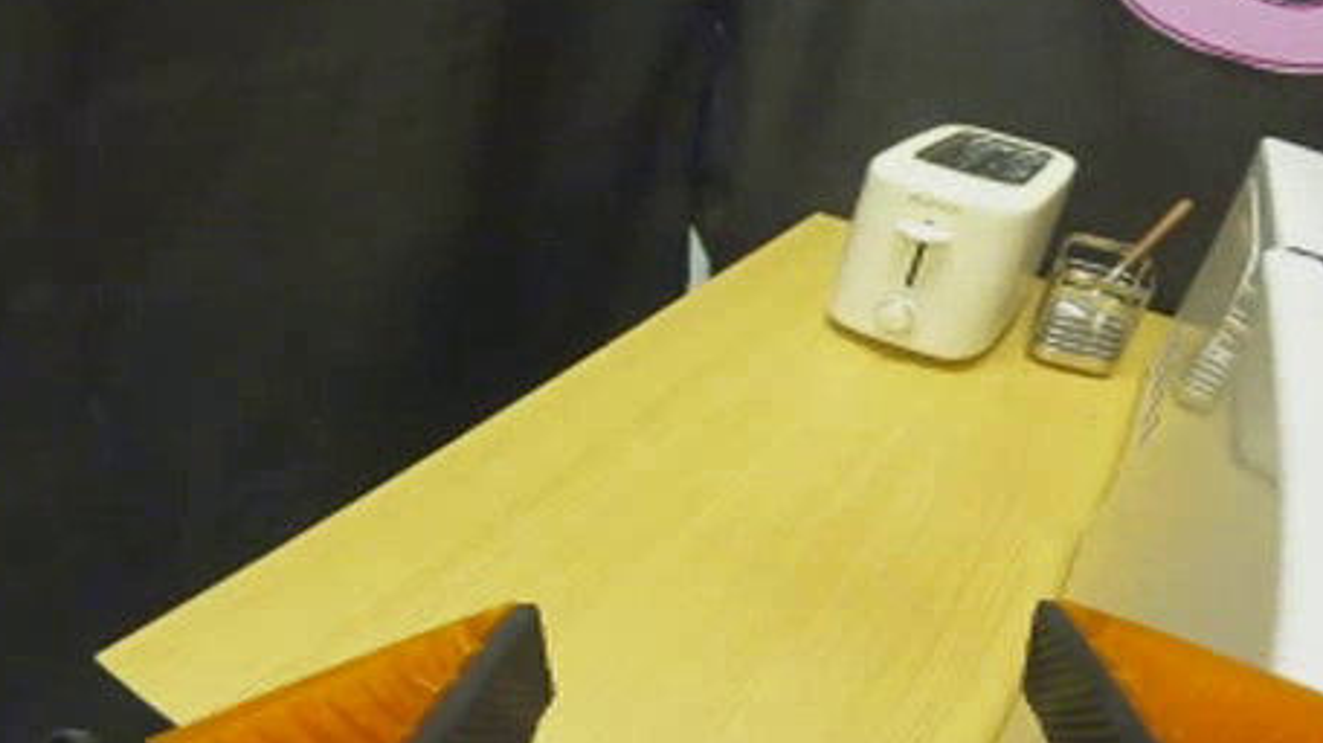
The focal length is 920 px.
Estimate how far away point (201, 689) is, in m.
0.30
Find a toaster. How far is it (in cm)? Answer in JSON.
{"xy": [970, 184], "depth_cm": 61.9}
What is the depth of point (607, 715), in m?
0.35
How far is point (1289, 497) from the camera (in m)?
0.20
